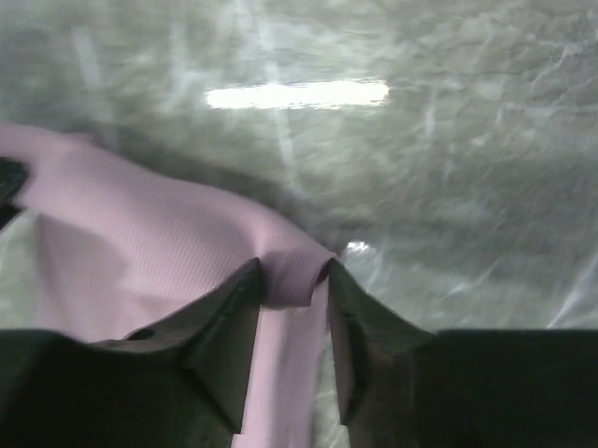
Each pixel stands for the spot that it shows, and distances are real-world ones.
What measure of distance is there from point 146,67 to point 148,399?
0.177m

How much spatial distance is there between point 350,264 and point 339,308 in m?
0.082

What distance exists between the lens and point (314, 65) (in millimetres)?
155

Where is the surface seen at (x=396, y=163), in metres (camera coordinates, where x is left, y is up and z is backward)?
(-0.038, 0.025, -0.156)

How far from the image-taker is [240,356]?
0.108 m

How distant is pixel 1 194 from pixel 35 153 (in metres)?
0.024

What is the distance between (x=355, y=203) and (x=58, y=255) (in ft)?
0.482

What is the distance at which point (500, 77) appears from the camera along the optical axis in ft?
0.437

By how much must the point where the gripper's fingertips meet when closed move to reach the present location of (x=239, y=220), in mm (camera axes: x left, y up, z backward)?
(23, 19, -7)

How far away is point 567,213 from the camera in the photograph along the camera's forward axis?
0.456 ft

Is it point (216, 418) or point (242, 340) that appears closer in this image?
point (216, 418)

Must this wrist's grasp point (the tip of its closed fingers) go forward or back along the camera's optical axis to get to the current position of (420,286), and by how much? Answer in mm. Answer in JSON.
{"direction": "forward", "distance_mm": 21}

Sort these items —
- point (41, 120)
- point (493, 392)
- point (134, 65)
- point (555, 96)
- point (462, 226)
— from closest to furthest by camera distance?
point (493, 392)
point (555, 96)
point (462, 226)
point (134, 65)
point (41, 120)

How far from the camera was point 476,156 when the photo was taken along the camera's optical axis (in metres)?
0.144

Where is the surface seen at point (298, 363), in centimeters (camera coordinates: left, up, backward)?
(0.4, -6.8, -17.6)

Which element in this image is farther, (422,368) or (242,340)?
(242,340)

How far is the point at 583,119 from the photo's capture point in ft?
0.421

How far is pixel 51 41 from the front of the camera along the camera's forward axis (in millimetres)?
201

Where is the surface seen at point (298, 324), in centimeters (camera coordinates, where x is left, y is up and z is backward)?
(0.4, -4.6, -16.4)

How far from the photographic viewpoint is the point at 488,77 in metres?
0.134

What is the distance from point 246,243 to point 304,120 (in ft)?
0.198

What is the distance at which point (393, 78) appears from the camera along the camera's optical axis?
5.75 inches

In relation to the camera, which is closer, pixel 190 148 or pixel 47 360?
pixel 47 360

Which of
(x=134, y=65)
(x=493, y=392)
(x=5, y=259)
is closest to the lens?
(x=493, y=392)

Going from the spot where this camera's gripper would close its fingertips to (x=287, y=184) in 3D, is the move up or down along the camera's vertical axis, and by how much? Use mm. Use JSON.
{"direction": "up", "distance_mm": 37}

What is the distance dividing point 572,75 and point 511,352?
13.4cm

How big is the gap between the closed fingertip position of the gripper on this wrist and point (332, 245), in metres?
0.036
